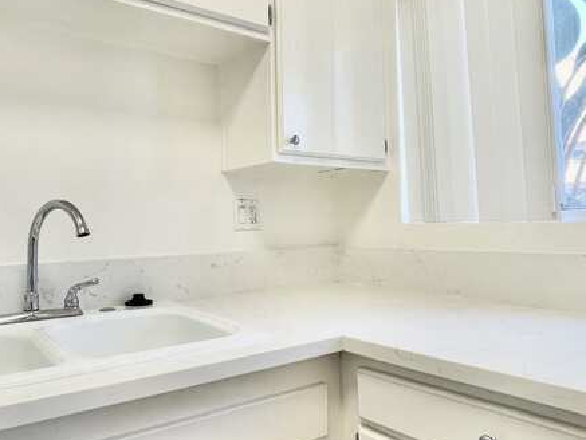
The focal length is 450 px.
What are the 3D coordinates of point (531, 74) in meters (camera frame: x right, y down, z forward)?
(0.68, -0.42, 1.39)

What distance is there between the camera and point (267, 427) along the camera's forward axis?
92 centimetres

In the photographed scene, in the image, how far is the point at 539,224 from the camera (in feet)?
4.52

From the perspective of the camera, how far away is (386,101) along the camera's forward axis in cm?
172

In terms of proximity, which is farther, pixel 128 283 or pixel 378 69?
pixel 378 69

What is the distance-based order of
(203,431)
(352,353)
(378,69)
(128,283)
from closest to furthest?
(203,431), (352,353), (128,283), (378,69)

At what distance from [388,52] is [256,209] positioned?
759mm

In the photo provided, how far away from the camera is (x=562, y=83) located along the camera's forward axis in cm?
139

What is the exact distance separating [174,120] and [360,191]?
78 centimetres

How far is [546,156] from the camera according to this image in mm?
1380

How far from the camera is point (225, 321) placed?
1.11 metres

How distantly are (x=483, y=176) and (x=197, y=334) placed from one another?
3.26ft

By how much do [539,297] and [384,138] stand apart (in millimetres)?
690

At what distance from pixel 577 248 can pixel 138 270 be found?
123cm

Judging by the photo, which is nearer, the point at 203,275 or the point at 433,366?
the point at 433,366

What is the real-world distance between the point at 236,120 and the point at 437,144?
0.69m

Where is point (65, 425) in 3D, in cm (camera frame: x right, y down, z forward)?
(-35, 32, 68)

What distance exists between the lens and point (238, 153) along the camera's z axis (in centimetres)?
151

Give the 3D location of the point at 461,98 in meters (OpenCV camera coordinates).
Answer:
(0.54, -0.40, 1.53)

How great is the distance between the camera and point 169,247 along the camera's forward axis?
1.45 metres

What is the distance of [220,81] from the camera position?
1.57 meters

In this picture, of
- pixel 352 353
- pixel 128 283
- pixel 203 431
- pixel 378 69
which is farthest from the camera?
pixel 378 69
